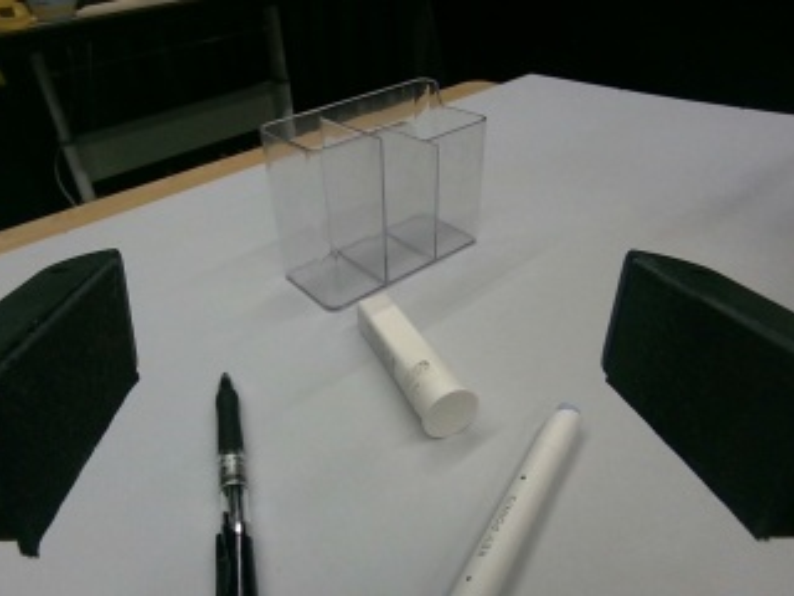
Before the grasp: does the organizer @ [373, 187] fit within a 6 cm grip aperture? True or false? False
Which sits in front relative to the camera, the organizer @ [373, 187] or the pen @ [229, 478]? The pen
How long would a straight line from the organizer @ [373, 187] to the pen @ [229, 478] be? 17.0 cm
